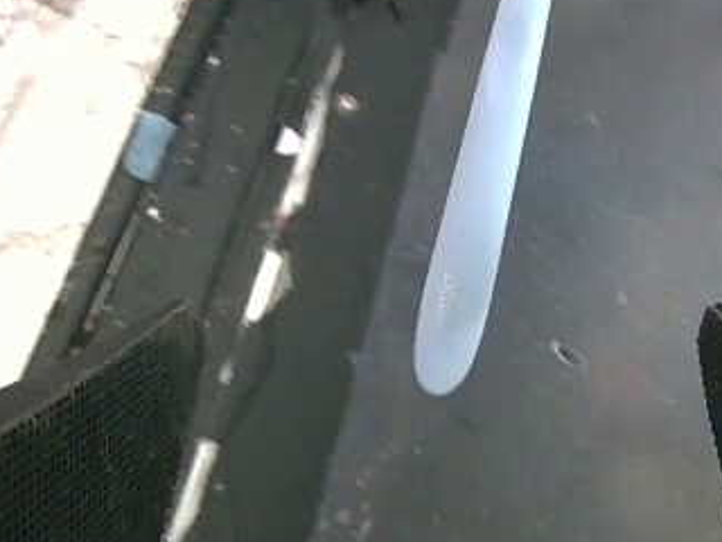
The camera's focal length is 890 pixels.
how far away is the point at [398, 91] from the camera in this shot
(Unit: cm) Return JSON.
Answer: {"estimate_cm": 51.0}
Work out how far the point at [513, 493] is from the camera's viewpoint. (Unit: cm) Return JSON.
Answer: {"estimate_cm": 48.2}
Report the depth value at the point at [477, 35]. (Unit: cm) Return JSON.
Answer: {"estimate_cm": 55.3}
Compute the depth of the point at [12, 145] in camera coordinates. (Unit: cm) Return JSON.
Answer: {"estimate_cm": 39.8}
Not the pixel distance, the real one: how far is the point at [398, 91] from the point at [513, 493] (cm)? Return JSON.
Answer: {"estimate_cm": 23.5}
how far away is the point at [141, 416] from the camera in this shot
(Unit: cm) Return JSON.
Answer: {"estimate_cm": 12.9}
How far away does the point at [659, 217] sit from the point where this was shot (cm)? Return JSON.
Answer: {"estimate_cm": 60.2}
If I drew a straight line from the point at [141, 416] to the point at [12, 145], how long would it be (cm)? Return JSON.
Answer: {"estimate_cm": 30.3}
